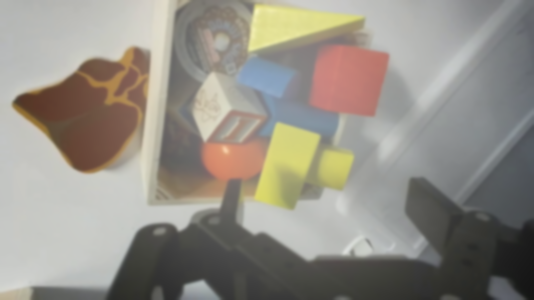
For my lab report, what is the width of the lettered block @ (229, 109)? about 41 mm
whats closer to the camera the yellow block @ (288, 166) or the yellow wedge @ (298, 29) the yellow wedge
